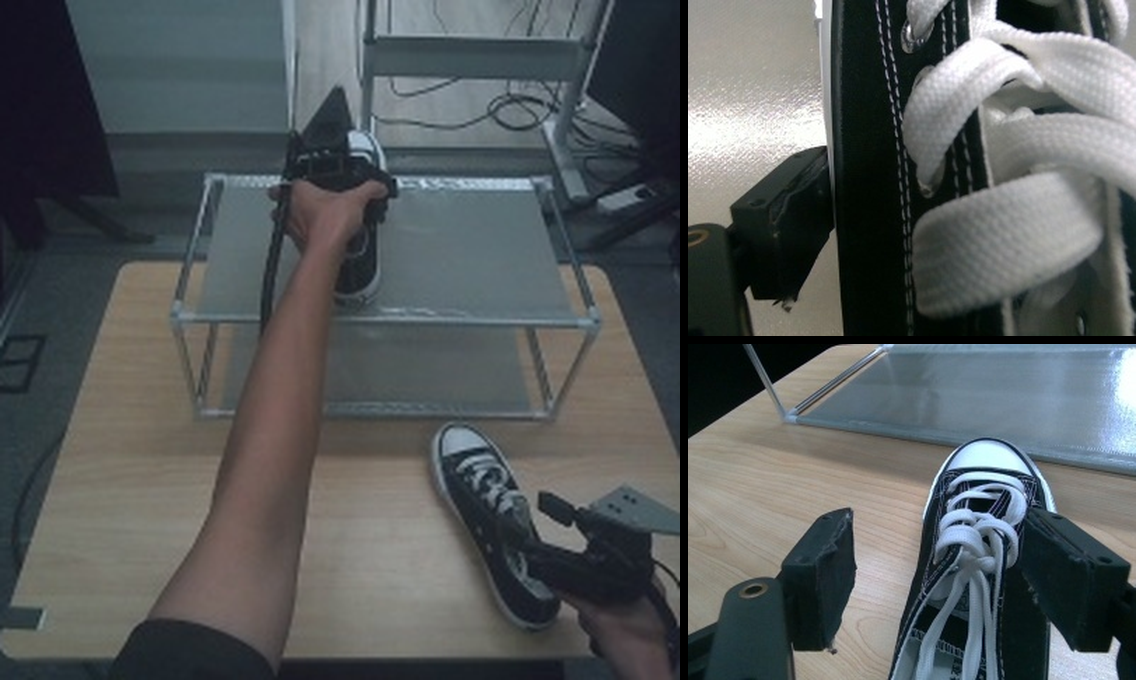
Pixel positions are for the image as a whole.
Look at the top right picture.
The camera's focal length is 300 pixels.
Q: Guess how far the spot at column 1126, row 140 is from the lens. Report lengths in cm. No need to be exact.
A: Approximately 5 cm
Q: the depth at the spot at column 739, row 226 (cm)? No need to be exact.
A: Approximately 7 cm
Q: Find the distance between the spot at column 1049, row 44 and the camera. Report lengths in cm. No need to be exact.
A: Approximately 6 cm
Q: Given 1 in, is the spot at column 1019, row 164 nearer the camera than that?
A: No
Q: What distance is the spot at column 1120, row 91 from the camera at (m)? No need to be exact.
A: Approximately 0.06 m
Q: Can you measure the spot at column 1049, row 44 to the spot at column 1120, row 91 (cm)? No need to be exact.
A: Approximately 2 cm
